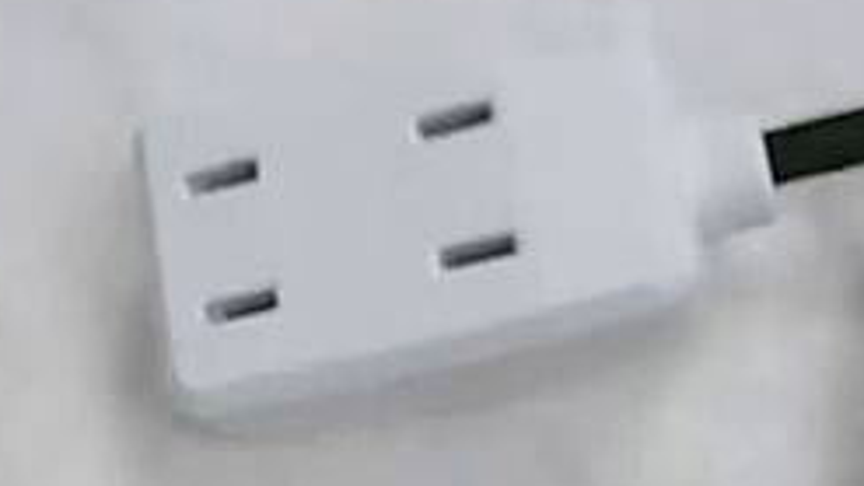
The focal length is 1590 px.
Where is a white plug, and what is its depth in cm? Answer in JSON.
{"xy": [348, 253], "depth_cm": 13.5}
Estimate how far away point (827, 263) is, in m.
0.136
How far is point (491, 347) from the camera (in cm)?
13.5
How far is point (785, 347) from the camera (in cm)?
13.5
